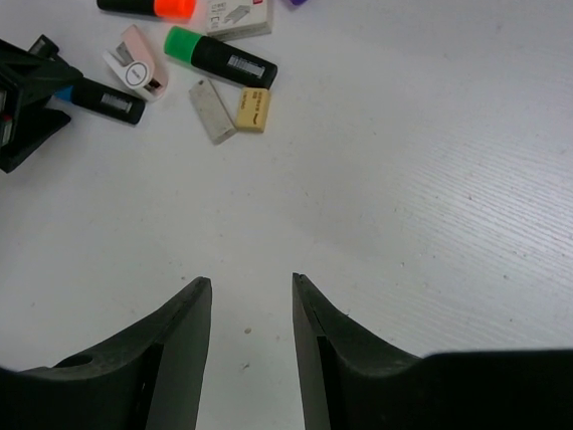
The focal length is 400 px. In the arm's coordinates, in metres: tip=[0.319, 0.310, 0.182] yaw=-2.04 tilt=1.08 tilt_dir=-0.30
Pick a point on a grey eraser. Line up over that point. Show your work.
Grey eraser: pixel (211, 112)
Spot straight below the gripper: (323, 294)
Error right in the picture ≈ -0.083 m
Error up in the picture ≈ 0.150 m
Picture right, in the arm's axes = (cos(yaw), sin(yaw)) = (cos(-2.04), sin(-2.04)) = (-0.452, -0.892)
Picture up, in the arm's axes = (-sin(yaw), cos(yaw)) = (0.892, -0.452)
Move = error right * picture right + error up * picture up = -0.083 * (-0.452, -0.892) + 0.150 * (0.892, -0.452) = (0.171, 0.006) m
Target = tip + move = (0.319, 0.310) + (0.171, 0.006) = (0.490, 0.316) m
Length of the move = sqrt(0.171^2 + 0.006^2) = 0.171 m
Lined up before the move (within 0.02 m)? 0.171 >= 0.02, so no
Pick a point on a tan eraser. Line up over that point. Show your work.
Tan eraser: pixel (252, 108)
Spot straight below the gripper: (323, 294)
Error right in the picture ≈ -0.046 m
Error up in the picture ≈ 0.147 m
Picture right, in the arm's axes = (cos(yaw), sin(yaw)) = (cos(-2.04), sin(-2.04)) = (-0.452, -0.892)
Picture up, in the arm's axes = (-sin(yaw), cos(yaw)) = (0.892, -0.452)
Move = error right * picture right + error up * picture up = -0.046 * (-0.452, -0.892) + 0.147 * (0.892, -0.452) = (0.152, -0.025) m
Target = tip + move = (0.319, 0.310) + (0.152, -0.025) = (0.471, 0.285) m
Length of the move = sqrt(0.152^2 + (-0.025)^2) = 0.154 m
Lined up before the move (within 0.02 m)? 0.154 >= 0.02, so no
